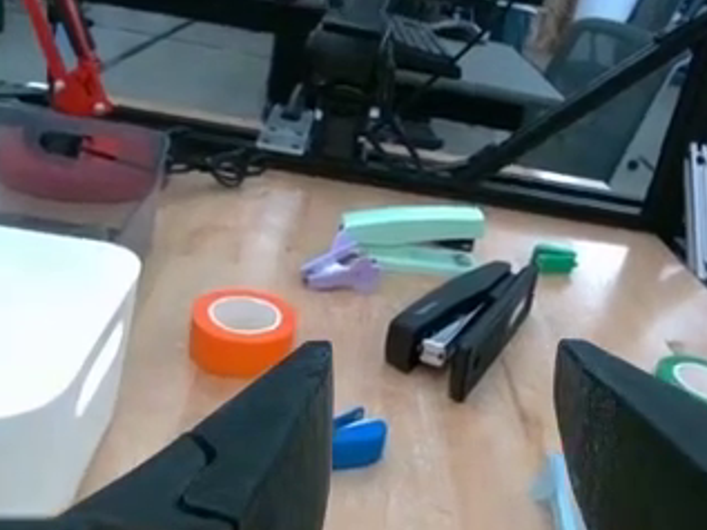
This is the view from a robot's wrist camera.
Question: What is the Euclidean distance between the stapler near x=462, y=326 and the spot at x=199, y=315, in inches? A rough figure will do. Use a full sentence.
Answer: A straight line from the stapler near x=462, y=326 to the spot at x=199, y=315 would be 6 inches long.

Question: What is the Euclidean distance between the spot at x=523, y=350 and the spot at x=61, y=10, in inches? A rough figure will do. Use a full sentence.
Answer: A straight line from the spot at x=523, y=350 to the spot at x=61, y=10 would be 18 inches long.

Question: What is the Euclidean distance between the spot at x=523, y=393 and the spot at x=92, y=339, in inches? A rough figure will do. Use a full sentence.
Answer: A straight line from the spot at x=523, y=393 to the spot at x=92, y=339 would be 10 inches long.

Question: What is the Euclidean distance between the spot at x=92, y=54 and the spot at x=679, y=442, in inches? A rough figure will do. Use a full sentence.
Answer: A straight line from the spot at x=92, y=54 to the spot at x=679, y=442 would be 25 inches long.

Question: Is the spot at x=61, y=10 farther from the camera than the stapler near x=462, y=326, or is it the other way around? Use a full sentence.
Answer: Looking at the spot at x=61, y=10 and the stapler near x=462, y=326, the one further back is the spot at x=61, y=10.

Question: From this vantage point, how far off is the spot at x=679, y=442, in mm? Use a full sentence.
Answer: In camera coordinates, the spot at x=679, y=442 has a depth of 72 millimeters.

